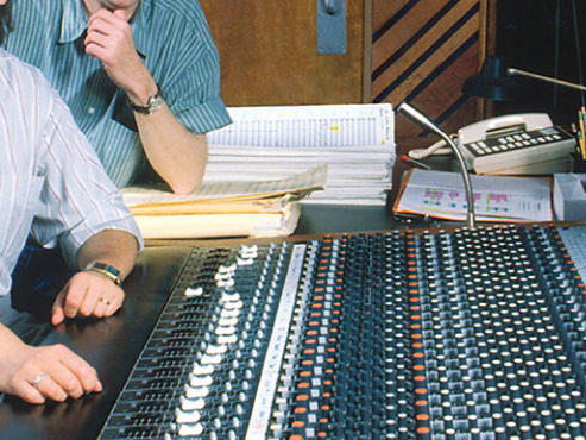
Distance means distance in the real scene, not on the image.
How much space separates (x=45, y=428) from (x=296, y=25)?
8.16 ft

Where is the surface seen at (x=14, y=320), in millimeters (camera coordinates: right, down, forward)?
(-433, 157, 1504)

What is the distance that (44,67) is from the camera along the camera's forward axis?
1.97 meters

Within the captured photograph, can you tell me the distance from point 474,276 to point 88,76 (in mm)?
1026

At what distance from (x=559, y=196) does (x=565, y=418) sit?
0.89 m

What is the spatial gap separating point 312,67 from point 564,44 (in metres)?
0.86

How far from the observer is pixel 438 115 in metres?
3.60

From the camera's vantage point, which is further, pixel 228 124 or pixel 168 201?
pixel 228 124

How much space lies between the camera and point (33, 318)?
4.98 ft

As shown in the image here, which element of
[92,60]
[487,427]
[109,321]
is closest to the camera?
[487,427]

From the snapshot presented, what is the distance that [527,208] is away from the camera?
1737 millimetres

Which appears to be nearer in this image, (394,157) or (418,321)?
(418,321)

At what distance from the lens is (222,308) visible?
1194 mm

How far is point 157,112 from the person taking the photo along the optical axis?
1.88 meters

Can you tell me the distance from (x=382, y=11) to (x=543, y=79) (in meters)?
1.44

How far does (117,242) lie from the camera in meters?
1.47

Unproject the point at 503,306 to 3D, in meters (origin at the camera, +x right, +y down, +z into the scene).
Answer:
(0.24, 0.10, 1.16)

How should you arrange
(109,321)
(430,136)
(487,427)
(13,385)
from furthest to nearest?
(430,136) > (109,321) > (13,385) > (487,427)

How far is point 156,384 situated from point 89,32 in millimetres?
1037

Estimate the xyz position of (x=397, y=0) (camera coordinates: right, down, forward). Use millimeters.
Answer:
(373, -783, 3464)

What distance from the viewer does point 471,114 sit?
11.7 ft

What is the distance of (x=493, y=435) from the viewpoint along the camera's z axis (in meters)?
0.83

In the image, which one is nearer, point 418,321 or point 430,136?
point 418,321
